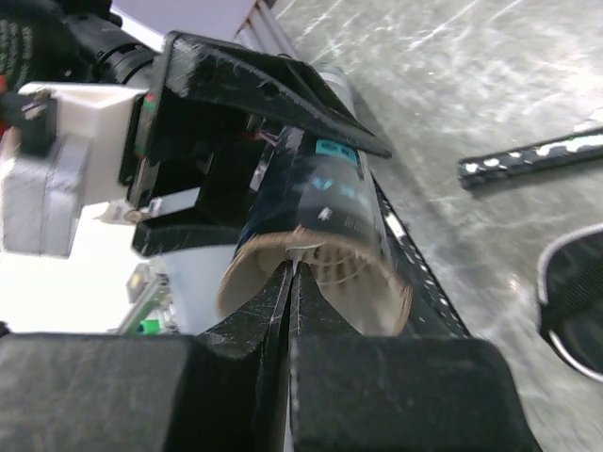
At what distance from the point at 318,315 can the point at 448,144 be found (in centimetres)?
32.9

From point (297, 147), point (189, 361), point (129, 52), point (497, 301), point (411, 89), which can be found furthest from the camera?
point (411, 89)

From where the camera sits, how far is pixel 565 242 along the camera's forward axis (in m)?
0.262

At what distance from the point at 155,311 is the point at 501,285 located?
72.3 cm

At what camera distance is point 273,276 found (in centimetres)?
12.4

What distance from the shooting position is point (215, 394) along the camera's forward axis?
4.2 centimetres

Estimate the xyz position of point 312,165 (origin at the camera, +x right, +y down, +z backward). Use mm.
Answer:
(2, -27, -169)

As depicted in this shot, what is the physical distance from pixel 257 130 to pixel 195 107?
64mm

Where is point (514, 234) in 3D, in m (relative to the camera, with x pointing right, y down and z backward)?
(0.177, 0.009, -0.316)

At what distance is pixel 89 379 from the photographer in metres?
0.032

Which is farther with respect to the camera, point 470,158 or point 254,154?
point 470,158

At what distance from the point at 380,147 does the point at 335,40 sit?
366mm

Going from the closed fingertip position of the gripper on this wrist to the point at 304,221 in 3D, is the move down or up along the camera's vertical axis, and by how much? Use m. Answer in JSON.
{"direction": "up", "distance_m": 0.019}

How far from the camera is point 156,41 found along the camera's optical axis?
64.1cm

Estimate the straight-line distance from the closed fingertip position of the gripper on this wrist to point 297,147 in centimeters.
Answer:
7.3

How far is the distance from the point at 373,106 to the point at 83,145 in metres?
0.357

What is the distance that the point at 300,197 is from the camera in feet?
0.472

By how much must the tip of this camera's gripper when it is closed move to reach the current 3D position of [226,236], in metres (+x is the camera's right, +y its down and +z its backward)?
(-0.044, -0.011, -0.075)

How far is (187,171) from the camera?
224mm

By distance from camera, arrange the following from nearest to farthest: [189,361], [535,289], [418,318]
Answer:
[189,361] < [535,289] < [418,318]

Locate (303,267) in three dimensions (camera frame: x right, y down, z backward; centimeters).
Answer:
(-0.2, 1.6, -13.4)

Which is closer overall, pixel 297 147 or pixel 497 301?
pixel 297 147

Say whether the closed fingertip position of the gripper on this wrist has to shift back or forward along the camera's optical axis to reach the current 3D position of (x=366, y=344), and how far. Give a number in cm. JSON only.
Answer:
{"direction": "back", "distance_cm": 11.6}

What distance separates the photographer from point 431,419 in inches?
1.16

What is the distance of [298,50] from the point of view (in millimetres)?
564

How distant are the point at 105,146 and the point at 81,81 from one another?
69 mm

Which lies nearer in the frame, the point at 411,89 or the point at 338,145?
the point at 338,145
